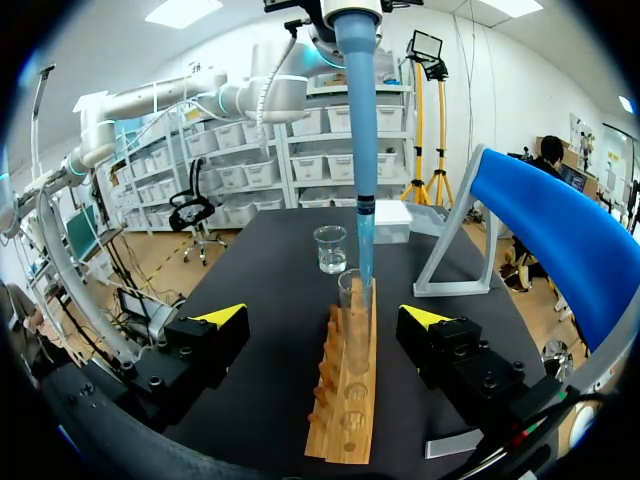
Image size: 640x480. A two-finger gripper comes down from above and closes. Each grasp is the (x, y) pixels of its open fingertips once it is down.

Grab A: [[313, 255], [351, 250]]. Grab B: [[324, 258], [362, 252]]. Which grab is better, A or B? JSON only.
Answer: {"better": "A", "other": "slips"}

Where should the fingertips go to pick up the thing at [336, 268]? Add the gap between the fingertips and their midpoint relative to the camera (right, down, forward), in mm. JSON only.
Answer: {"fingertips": [[311, 247], [351, 243]], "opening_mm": 84, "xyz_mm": [16, 25, 432]}

